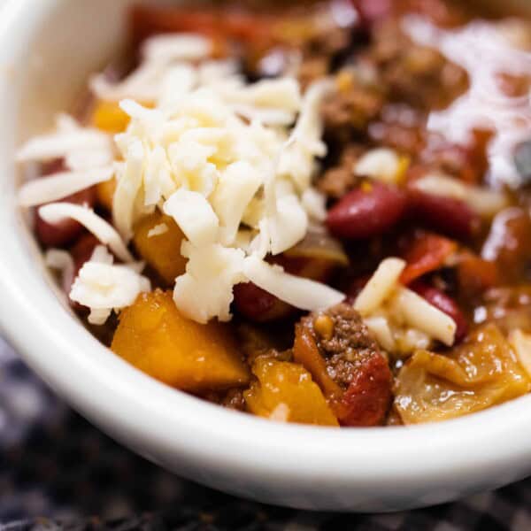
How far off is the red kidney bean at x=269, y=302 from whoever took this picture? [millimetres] 208 mm
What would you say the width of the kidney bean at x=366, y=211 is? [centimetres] 0.9 cm
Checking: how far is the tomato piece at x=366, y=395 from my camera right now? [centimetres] 20.2 cm
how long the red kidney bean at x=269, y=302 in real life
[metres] 0.017 m
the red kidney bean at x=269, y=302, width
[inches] 0.4 in
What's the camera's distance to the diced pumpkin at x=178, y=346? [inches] 7.8 in
